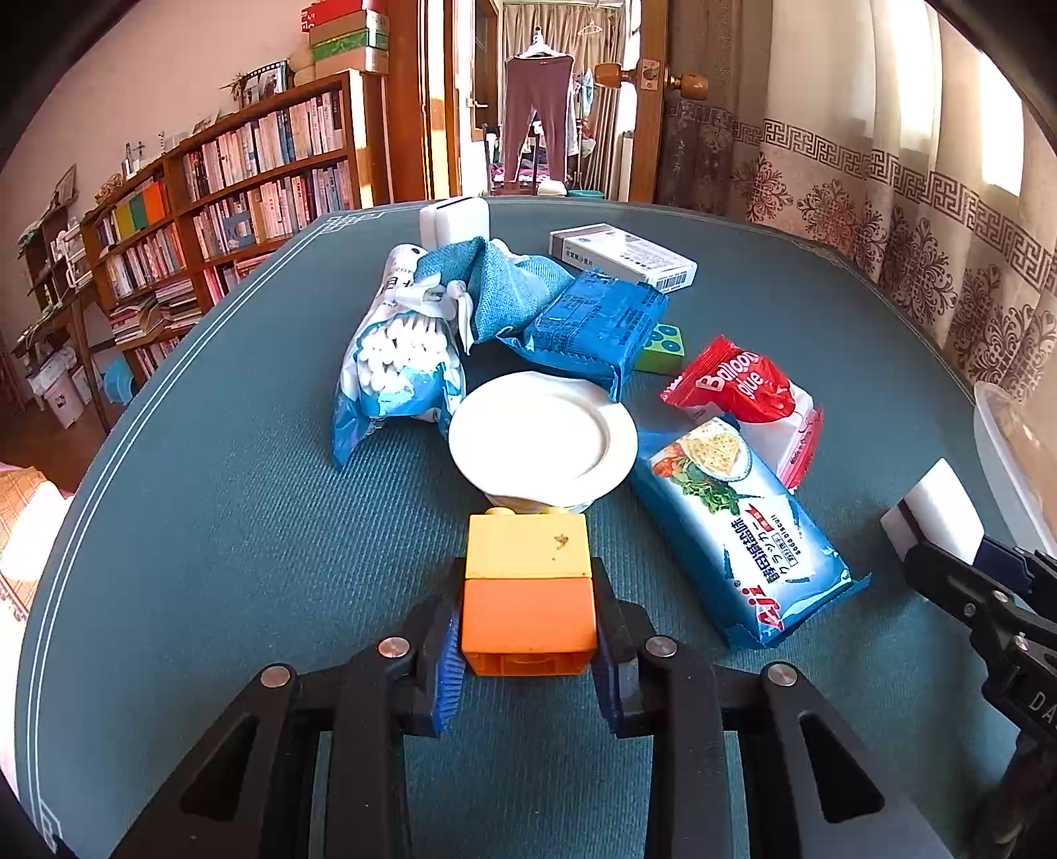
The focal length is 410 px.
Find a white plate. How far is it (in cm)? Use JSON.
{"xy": [542, 430], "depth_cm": 14.4}
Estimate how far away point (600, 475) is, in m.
0.130
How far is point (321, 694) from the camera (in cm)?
6.5
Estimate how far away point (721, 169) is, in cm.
63.9
